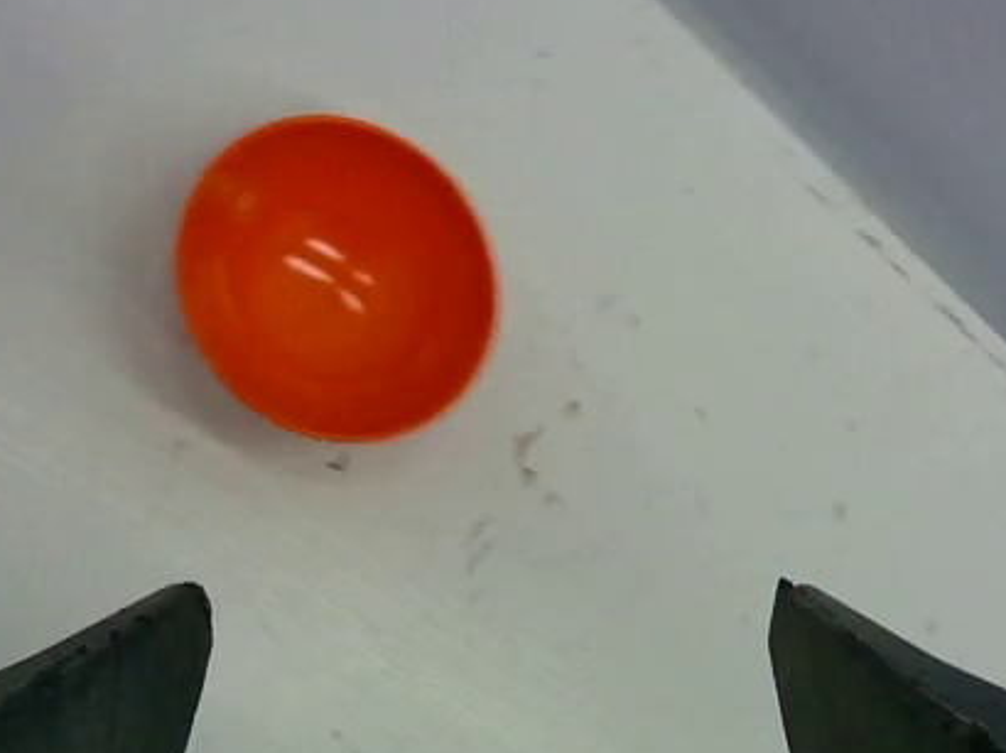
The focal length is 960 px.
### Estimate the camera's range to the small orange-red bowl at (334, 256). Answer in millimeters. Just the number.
349

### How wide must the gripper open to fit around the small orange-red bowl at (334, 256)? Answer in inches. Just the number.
4.3

